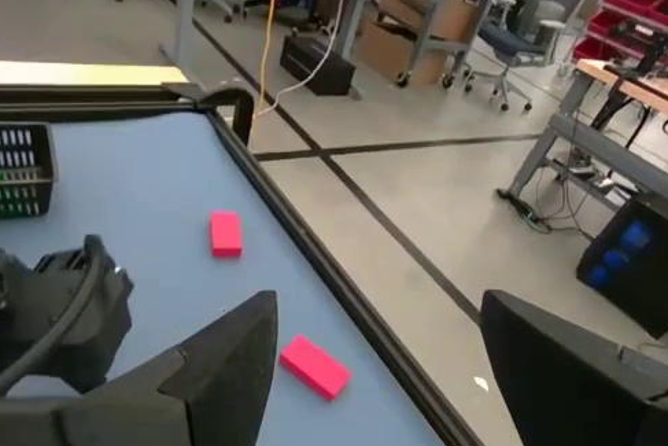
The red block @ column 305, row 360 is roughly 3.1 centimetres across.
At its longest, the red block @ column 305, row 360 measures roughly 5.9 centimetres.
The red block @ column 305, row 360 has a depth from the camera of 38.3 centimetres.
